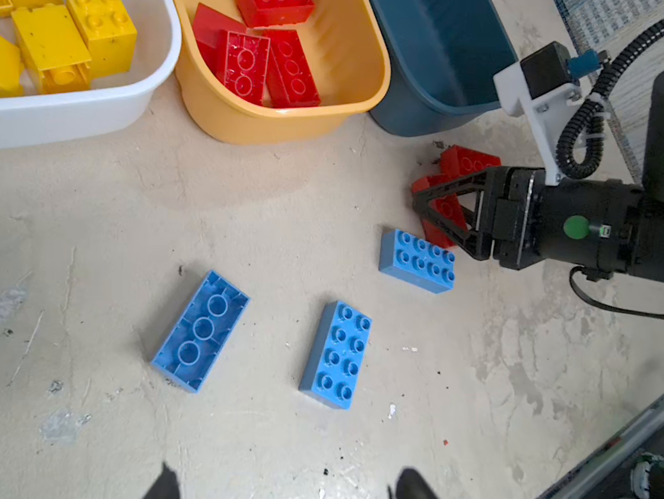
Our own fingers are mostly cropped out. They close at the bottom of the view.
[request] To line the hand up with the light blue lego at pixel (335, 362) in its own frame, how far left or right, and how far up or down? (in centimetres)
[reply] Right by 2.8cm, then down by 11.1cm.
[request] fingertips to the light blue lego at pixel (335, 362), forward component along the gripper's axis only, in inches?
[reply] Roughly 6.5in.
